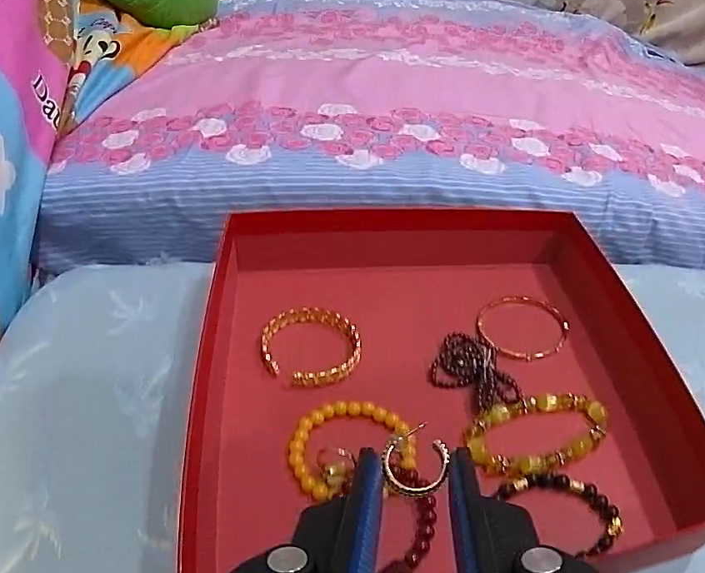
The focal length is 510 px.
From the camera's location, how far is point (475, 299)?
0.336 m

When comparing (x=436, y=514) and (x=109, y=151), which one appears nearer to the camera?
(x=436, y=514)

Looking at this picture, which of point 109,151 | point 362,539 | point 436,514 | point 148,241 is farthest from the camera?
point 109,151

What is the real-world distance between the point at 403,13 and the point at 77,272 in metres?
0.768

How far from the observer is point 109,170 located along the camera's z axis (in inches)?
15.64

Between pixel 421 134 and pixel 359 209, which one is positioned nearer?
pixel 359 209

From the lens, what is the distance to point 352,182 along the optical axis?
15.23 inches

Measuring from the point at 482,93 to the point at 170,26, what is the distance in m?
0.503

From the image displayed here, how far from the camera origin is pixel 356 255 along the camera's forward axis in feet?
1.148

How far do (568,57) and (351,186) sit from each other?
0.628m

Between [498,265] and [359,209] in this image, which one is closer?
[359,209]

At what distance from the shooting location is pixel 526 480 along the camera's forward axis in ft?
0.743

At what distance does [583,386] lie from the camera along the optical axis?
27.9 cm

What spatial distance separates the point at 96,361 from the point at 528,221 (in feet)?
0.992

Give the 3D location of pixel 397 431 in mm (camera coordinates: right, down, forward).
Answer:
(22, 74, 253)

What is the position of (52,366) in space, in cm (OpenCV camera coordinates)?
(-19.5, 4.6, 28.7)

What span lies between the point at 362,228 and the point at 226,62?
0.412 m

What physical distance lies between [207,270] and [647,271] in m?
0.343

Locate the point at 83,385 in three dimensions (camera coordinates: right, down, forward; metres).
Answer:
(-0.164, 0.056, 0.276)

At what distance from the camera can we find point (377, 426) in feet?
0.849

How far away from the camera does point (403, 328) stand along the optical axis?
31.5cm

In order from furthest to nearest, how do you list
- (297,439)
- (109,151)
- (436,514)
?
(109,151) > (297,439) > (436,514)

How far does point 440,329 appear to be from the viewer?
0.314m
